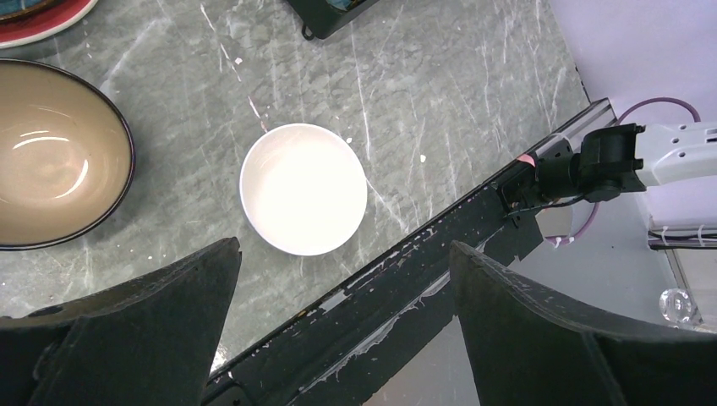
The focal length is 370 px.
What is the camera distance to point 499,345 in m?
0.098

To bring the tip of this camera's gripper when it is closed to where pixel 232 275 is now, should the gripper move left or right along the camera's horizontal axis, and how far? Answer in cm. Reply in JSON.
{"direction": "left", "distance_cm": 4.3}

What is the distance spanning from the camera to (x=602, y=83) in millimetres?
703

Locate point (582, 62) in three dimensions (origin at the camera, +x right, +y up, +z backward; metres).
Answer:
(0.439, 0.279, -0.703)

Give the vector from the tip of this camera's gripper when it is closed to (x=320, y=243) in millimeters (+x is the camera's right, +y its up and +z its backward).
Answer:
(-28, -16, -179)

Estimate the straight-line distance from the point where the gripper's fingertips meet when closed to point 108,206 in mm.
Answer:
196

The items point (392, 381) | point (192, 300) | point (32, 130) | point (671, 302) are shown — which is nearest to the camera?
point (192, 300)

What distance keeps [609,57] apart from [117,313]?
0.846 m

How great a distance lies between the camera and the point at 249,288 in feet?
1.152

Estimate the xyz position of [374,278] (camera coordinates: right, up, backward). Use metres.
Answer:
(0.020, -0.084, -0.418)

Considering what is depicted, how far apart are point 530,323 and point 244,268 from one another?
31.0 cm

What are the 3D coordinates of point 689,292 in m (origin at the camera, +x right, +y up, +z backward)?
(0.699, -0.183, -0.760)

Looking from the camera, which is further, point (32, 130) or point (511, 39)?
point (511, 39)

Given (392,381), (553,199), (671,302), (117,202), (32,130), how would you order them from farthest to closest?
(671,302), (553,199), (392,381), (32,130), (117,202)

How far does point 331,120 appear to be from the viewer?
0.414 m

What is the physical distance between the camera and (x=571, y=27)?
0.685m

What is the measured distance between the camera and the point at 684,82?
0.609 m

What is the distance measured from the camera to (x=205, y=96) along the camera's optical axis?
1.151ft

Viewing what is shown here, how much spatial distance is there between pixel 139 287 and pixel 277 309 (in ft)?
0.928

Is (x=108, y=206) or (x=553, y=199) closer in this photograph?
(x=108, y=206)

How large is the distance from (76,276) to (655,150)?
59.2 centimetres

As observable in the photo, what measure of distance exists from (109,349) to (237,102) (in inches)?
12.94

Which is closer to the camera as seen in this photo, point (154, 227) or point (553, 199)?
point (154, 227)

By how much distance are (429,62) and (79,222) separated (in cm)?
43.3

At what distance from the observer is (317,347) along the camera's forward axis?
376 millimetres

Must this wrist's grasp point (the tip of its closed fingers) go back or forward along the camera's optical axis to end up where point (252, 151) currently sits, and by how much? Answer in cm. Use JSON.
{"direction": "forward", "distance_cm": 15.1}

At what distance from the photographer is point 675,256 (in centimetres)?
75.4
